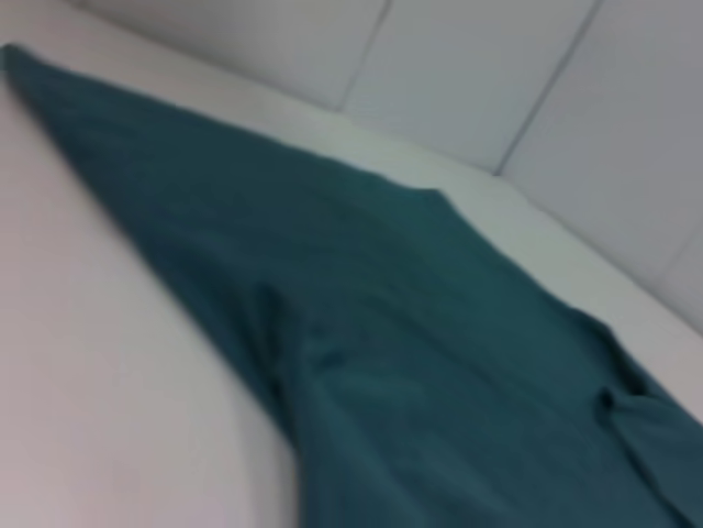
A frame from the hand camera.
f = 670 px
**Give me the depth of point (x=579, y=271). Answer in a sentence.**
The camera sees point (x=579, y=271) at a depth of 93.6 cm.

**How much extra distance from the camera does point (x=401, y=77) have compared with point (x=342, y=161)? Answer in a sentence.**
The extra depth of point (x=401, y=77) over point (x=342, y=161) is 28.5 cm.

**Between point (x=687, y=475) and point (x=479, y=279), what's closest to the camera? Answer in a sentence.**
In the comparison between point (x=687, y=475) and point (x=479, y=279), the closer to the camera is point (x=687, y=475).

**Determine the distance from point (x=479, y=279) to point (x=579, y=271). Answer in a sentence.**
In the real scene, point (x=479, y=279) and point (x=579, y=271) are separated by 32.8 cm, point to point.

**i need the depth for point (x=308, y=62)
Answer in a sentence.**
From where the picture was taken, point (x=308, y=62) is about 101.9 cm away.

